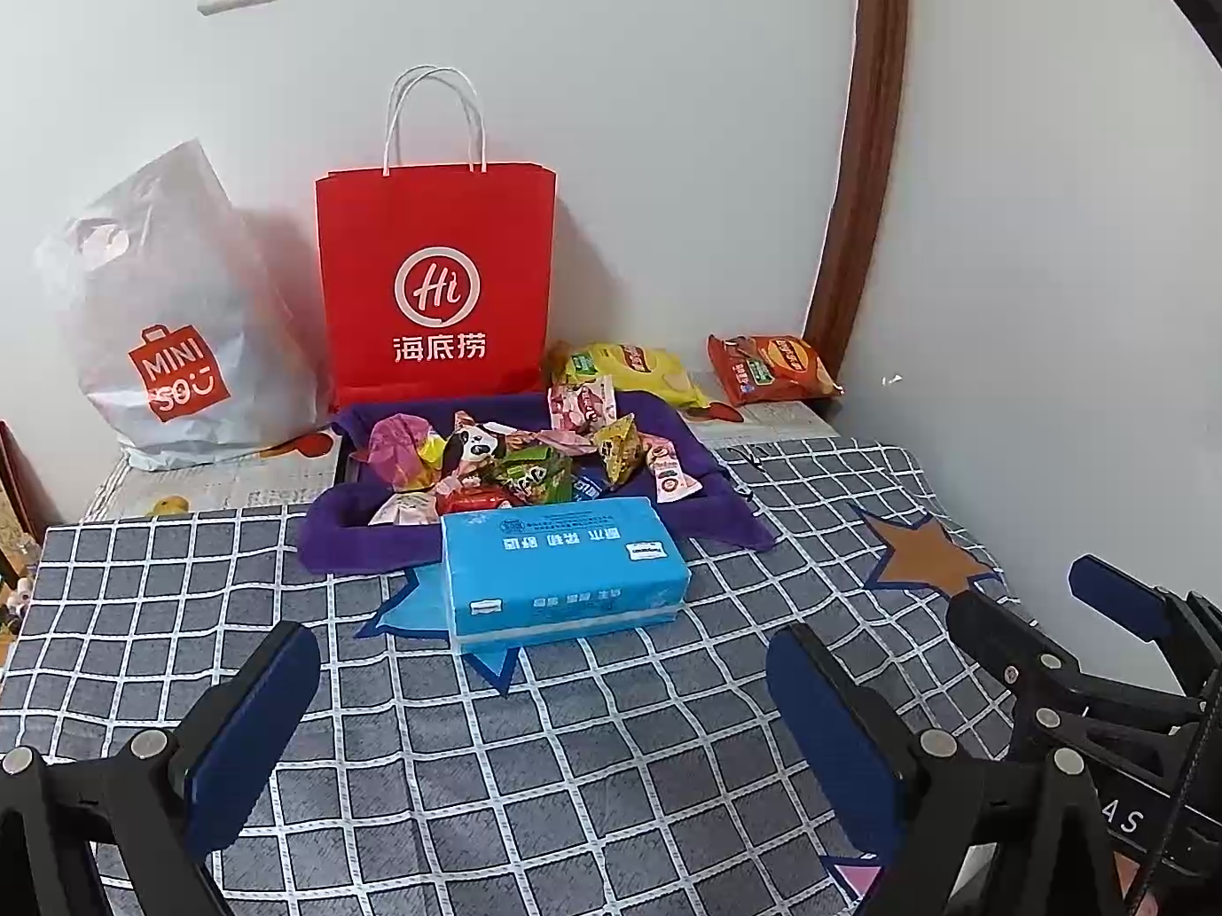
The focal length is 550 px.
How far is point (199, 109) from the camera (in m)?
0.40
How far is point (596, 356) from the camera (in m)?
0.64
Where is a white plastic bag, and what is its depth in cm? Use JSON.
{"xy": [185, 354], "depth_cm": 43.2}
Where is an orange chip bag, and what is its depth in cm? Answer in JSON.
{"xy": [752, 366], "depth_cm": 69.2}
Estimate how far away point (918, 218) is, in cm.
54.7
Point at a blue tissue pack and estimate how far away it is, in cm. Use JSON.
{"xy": [535, 575], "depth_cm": 33.4}
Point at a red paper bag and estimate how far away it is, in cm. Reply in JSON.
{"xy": [436, 258], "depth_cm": 49.3}
